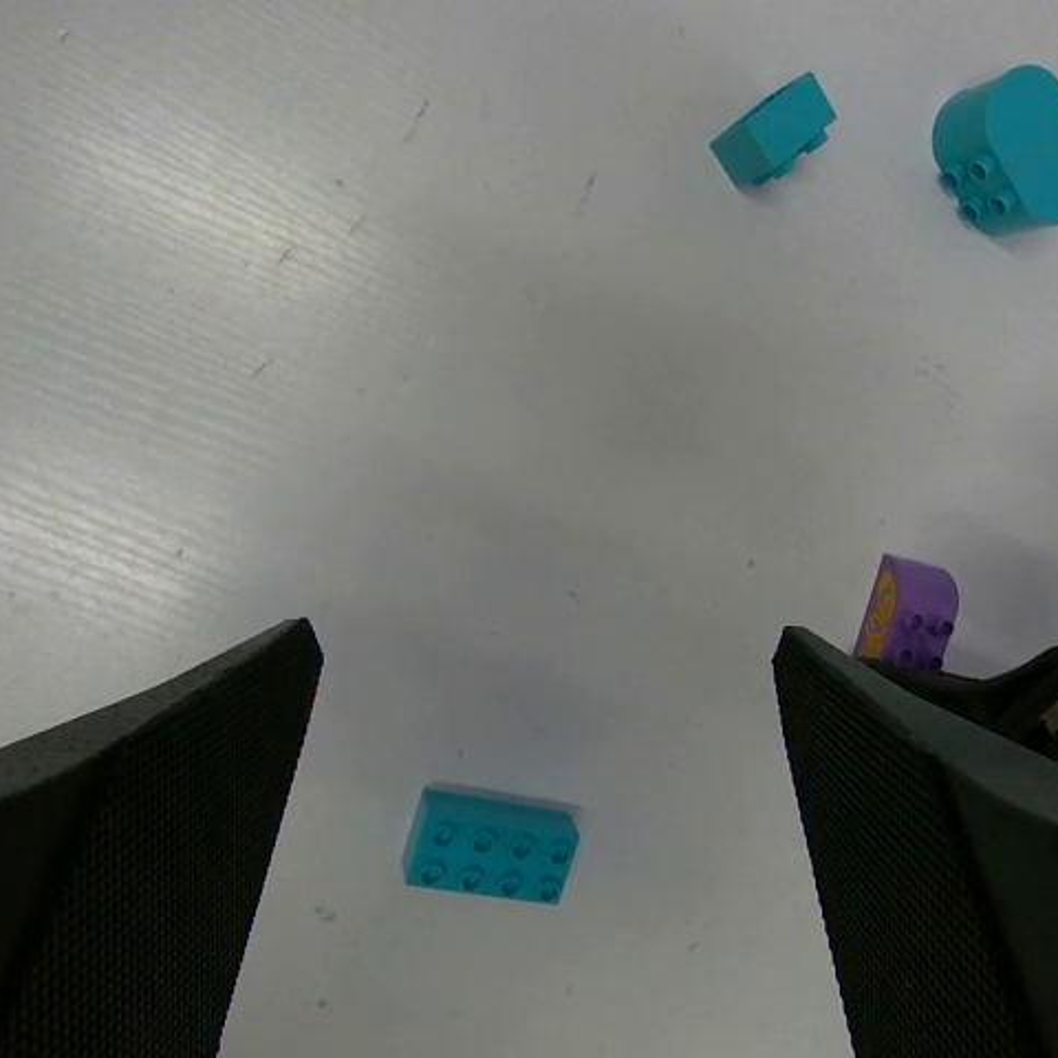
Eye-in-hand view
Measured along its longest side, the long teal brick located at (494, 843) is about 6.5 cm.
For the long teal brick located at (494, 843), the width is 3.9 cm.
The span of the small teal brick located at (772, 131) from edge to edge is 2.3 cm.
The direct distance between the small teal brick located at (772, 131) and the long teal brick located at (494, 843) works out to 27.8 cm.
